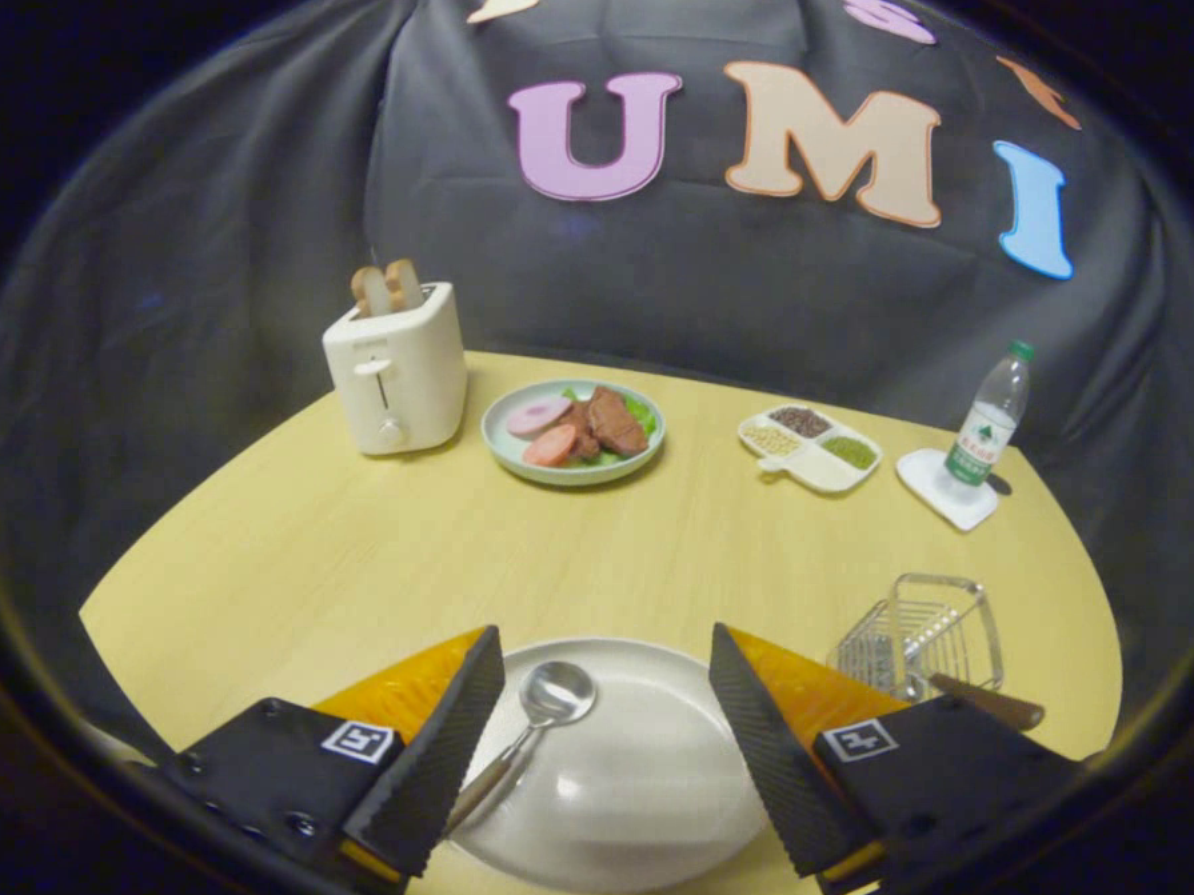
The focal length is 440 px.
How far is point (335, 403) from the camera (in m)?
0.57
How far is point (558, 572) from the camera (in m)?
0.34
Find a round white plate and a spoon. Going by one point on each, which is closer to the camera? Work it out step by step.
Round white plate: pixel (586, 476), depth: about 40.9 cm
Spoon: pixel (555, 694), depth: about 22.9 cm
Compare the depths: 22.9 < 40.9
Closer to the camera: spoon
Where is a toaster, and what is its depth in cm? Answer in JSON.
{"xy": [395, 354], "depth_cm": 38.3}
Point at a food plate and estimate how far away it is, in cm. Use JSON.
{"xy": [793, 454], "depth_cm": 47.0}
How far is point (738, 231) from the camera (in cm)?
54.4
